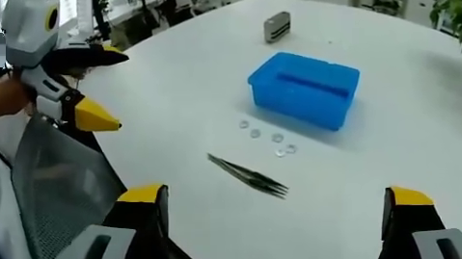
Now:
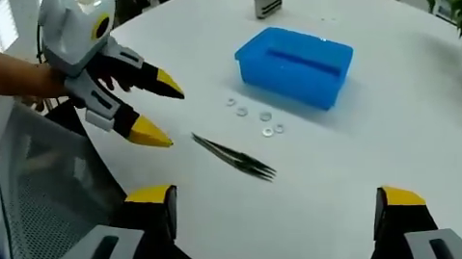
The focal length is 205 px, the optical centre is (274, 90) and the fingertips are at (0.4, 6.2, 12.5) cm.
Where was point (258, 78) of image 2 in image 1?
[270, 101]
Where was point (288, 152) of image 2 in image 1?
[300, 171]
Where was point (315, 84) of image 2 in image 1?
[324, 106]
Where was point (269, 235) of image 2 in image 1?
[281, 247]
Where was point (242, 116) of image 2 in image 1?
[255, 138]
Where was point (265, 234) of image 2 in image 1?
[277, 246]
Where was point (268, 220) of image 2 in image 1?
[280, 234]
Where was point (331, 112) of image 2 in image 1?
[340, 132]
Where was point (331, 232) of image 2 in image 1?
[339, 243]
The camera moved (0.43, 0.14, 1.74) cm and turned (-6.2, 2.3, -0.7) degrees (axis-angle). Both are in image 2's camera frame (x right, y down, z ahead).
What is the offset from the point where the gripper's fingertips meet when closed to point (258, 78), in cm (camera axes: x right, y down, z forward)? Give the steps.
Same point in image 1: (270, 101)
Lens distortion: small
Without the rotation = (270, 101) rotated by (6.2, -2.3, 0.7) degrees = (262, 79)
Parallax in x = 262 - 258 = 4 px, too small to triangulate
Depth by eye ~ 31.4 cm
Right of the camera ~ -2.3 cm
Down from the camera ~ -1.8 cm
From the fingertips = (right, down, depth) - fingertips = (-2.3, -1.8, 31.4) - (0.4, 6.2, 12.5) = (-2.7, -8.0, 18.9) cm
Would the fingertips close on that exact spot? no
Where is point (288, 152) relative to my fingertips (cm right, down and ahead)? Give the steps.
Same point in image 1: (300, 171)
Lens distortion: small
Without the rotation = (300, 171) rotated by (6.2, -2.3, 0.7) degrees = (290, 146)
Parallax in y = 146 - 152 = -6 px, too small to triangulate
Depth by eye ~ 24.1 cm
Right of the camera ~ 1.8 cm
Down from the camera ~ 7.6 cm
From the fingertips = (right, down, depth) - fingertips = (1.8, 7.6, 24.1) - (0.4, 6.2, 12.5) = (1.4, 1.4, 11.6) cm
Would the fingertips close on that exact spot? no
